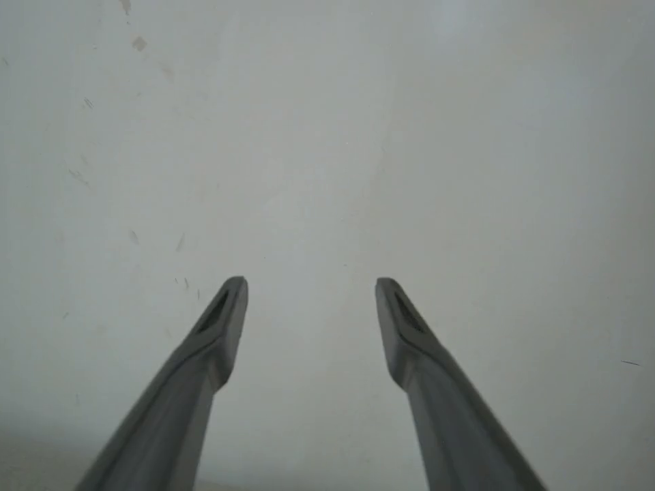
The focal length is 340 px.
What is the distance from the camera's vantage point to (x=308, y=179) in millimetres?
425

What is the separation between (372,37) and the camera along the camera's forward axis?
39.5cm

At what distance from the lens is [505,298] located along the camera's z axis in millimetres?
471

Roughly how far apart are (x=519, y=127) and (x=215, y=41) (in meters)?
0.385

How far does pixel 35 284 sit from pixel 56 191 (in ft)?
0.442

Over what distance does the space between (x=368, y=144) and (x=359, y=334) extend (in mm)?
256

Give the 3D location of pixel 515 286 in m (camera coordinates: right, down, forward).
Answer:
(0.256, 0.056, 0.468)

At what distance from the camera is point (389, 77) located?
405 mm

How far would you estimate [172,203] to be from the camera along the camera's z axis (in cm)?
42.3

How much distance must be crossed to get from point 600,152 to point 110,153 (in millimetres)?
621

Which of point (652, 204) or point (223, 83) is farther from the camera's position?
point (652, 204)

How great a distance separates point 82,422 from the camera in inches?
18.95

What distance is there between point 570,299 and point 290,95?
1.529 ft

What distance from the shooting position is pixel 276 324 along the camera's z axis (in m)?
0.466

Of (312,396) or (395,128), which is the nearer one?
(395,128)

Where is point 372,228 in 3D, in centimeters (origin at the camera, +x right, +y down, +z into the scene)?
(5.8, -2.3, 44.3)

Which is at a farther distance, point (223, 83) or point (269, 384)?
point (269, 384)

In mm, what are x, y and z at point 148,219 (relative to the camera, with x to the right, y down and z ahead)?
(-232, -34, 426)

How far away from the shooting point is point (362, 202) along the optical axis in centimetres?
43.5

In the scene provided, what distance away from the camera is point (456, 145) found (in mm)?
425

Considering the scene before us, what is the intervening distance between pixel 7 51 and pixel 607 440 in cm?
100.5
